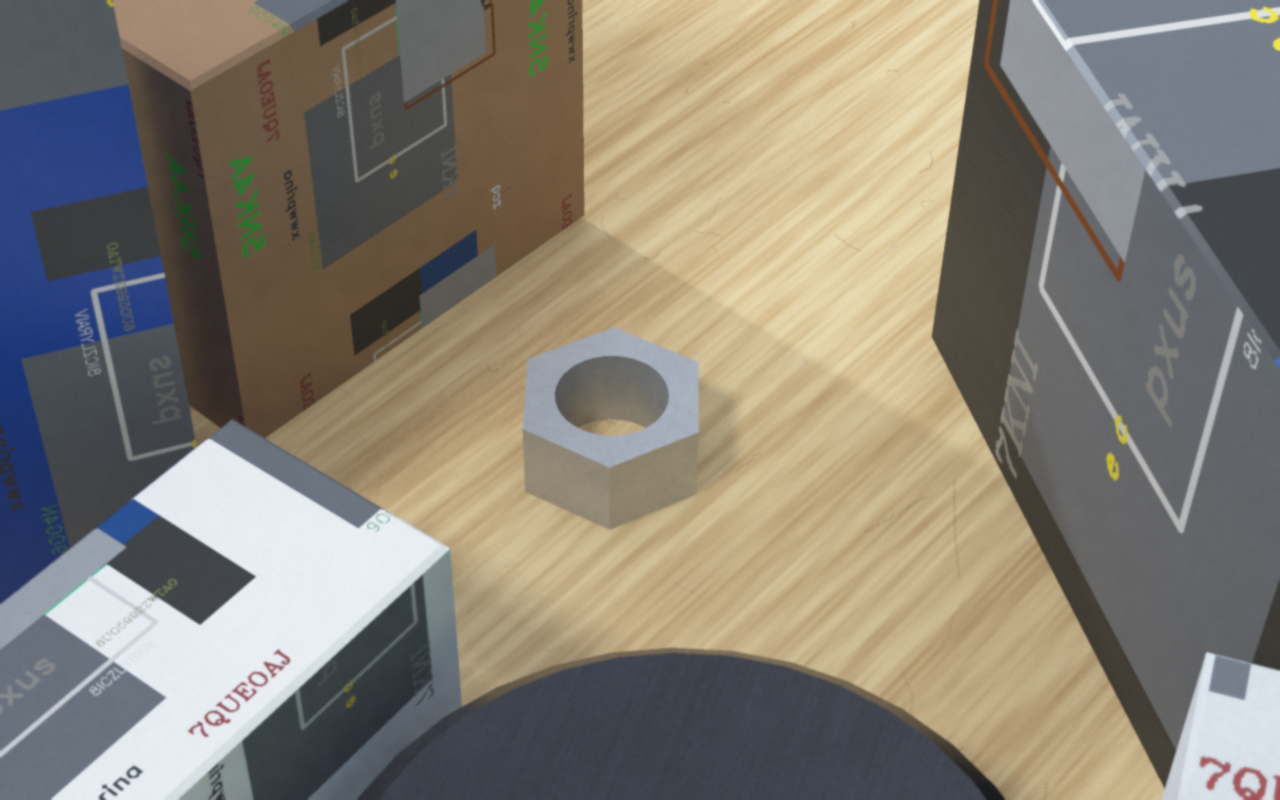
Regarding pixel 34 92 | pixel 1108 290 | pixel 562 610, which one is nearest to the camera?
pixel 34 92

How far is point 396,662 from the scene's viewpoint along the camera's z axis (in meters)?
0.264

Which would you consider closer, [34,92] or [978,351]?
[34,92]

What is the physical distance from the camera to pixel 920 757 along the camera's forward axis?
25.2 cm

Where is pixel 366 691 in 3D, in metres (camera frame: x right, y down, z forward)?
(-0.033, 0.035, 0.261)

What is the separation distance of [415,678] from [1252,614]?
10.1cm

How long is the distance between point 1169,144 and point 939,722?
0.085 metres

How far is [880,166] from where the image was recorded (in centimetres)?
38.5

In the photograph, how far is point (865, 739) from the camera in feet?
0.832

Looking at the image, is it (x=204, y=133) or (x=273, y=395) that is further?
(x=273, y=395)

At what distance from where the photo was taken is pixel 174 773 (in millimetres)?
238

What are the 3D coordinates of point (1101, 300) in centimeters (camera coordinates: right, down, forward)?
(6.0, -1.3, 28.3)

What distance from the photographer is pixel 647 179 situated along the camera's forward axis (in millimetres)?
382

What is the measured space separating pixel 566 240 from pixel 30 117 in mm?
134

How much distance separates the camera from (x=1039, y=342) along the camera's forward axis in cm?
30.7

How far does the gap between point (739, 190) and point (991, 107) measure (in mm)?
77

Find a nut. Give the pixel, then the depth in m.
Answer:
(611, 392), 0.336 m

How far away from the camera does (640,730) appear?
0.254 metres
